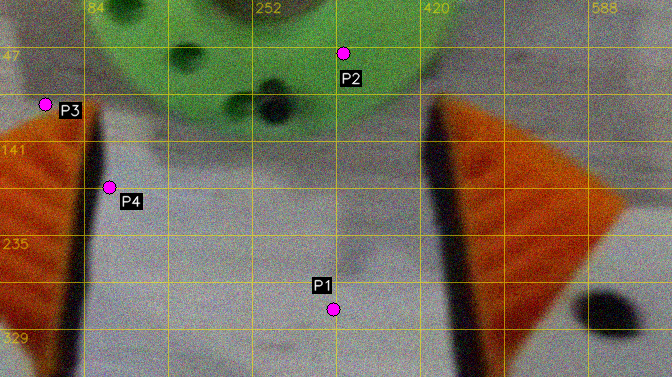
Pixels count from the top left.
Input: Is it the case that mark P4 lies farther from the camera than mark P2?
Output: Yep
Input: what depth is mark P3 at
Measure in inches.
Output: 9.2 inches
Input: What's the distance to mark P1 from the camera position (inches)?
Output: 11.3 inches
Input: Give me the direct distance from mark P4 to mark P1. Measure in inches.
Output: 3.3 inches
